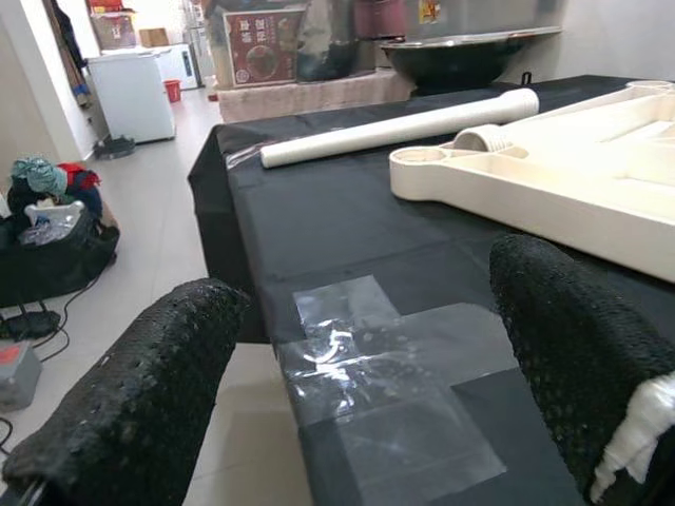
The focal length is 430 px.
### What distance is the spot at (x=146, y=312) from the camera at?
Depth: 7.9 cm.

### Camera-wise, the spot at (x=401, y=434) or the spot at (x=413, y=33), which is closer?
The spot at (x=401, y=434), by the look of it.

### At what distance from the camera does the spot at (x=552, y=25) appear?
101.0 cm.

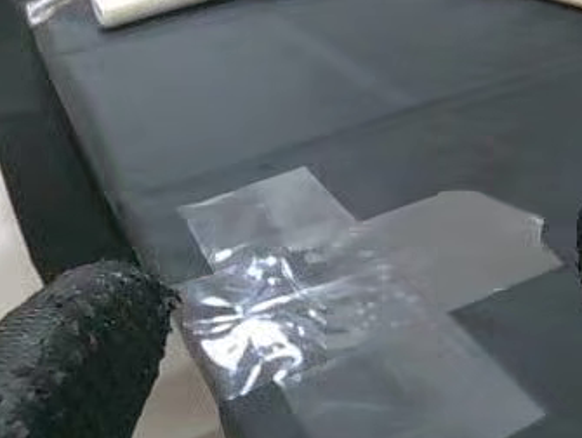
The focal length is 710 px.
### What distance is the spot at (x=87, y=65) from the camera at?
Depth: 43.0 cm.

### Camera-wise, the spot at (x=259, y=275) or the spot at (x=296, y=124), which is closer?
The spot at (x=259, y=275), by the look of it.

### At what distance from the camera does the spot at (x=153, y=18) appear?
49.4 cm.

